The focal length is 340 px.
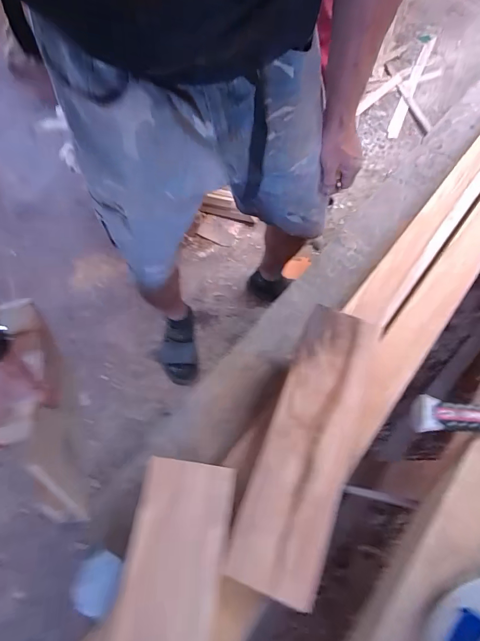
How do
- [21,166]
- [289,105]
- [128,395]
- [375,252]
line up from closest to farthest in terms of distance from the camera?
1. [289,105]
2. [375,252]
3. [128,395]
4. [21,166]

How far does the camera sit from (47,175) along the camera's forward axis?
1.475m

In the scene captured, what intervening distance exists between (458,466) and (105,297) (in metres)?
1.085

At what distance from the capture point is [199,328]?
112.2 cm

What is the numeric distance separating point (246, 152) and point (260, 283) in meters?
0.616

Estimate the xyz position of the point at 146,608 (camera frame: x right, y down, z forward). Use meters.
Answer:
(-0.098, 0.303, 0.364)

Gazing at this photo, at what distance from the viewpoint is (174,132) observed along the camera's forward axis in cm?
44.8

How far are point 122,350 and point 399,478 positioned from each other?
2.825 ft

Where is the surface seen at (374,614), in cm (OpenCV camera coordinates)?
(13.5, 29.6, 34.8)

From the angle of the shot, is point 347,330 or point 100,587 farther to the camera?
point 100,587

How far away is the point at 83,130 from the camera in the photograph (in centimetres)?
45.3

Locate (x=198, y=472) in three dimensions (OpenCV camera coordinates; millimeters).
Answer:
(-50, 184, 419)

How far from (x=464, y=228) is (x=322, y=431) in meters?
0.547

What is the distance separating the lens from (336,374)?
1.538 ft

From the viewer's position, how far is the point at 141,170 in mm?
468

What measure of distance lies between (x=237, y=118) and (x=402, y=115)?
1.417 m

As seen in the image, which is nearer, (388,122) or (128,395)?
(128,395)

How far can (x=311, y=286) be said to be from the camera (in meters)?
0.737

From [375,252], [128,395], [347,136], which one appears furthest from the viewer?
[128,395]

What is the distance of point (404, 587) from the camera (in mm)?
339

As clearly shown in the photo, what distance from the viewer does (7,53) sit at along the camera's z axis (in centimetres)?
155.9

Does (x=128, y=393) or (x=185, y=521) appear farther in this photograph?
(x=128, y=393)

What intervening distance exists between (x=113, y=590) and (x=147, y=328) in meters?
0.696
